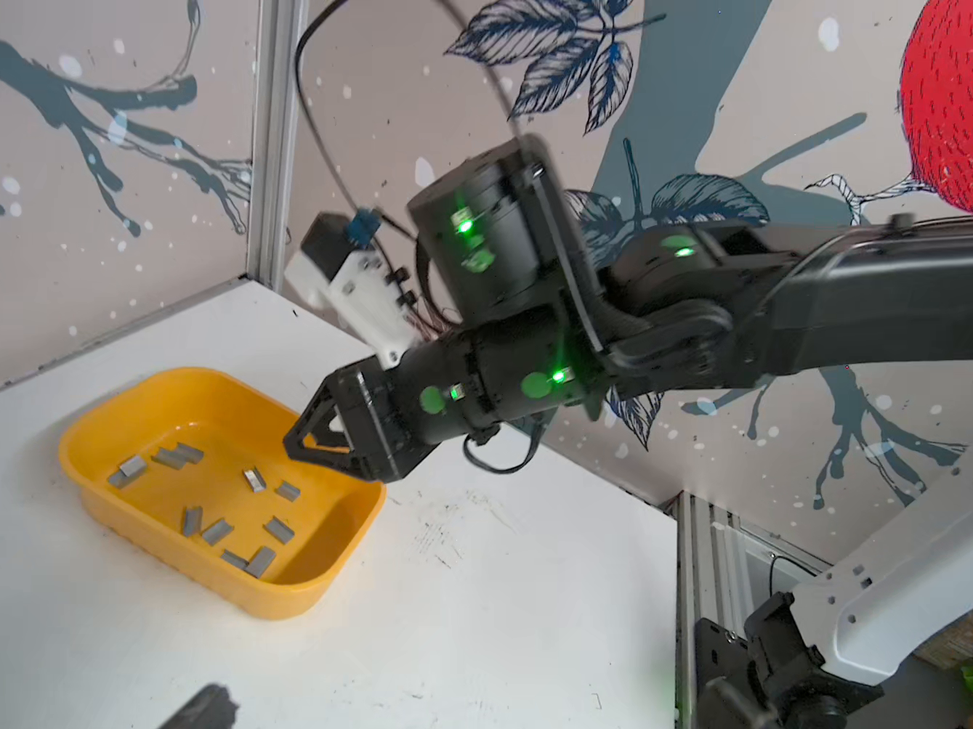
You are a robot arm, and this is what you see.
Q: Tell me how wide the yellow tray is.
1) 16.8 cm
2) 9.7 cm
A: 1)
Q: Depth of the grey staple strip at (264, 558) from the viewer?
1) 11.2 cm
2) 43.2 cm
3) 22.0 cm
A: 2)
